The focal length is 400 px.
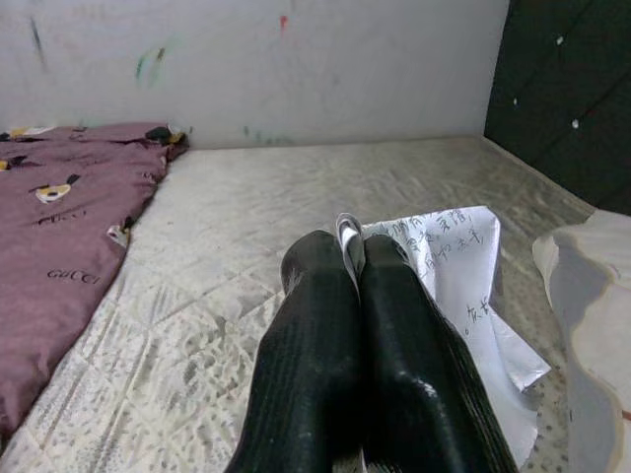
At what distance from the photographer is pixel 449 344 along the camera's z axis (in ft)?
0.215

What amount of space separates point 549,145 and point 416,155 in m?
0.363

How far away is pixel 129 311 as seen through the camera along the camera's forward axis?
2.209 ft

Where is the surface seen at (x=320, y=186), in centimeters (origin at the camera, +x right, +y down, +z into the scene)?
(1.7, -12.7, 107.8)

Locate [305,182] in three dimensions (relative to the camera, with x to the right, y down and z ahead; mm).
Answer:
(-25, -140, 1098)

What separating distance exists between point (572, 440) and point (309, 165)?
92.8 cm

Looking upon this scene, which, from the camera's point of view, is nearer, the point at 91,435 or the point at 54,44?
the point at 91,435

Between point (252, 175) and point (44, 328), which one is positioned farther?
point (252, 175)

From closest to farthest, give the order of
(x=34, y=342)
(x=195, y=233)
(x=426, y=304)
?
(x=426, y=304) → (x=34, y=342) → (x=195, y=233)

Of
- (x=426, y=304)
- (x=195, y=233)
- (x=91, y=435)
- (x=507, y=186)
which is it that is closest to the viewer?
(x=426, y=304)

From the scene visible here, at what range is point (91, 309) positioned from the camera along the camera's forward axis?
672mm

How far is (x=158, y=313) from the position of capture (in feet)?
2.190

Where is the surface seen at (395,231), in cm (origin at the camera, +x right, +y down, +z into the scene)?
(2.4, -0.1, 12.0)

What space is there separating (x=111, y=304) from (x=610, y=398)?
0.713m

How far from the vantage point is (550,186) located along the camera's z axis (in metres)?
1.058

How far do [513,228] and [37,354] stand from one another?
0.914 meters

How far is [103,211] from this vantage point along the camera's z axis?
0.913 m

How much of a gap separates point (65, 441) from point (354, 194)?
76.7cm

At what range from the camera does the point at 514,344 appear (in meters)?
0.130

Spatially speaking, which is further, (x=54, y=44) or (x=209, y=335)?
(x=54, y=44)

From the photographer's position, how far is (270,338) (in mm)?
66

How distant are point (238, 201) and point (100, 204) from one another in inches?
12.58

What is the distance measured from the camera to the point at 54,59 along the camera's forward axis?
118.5 centimetres
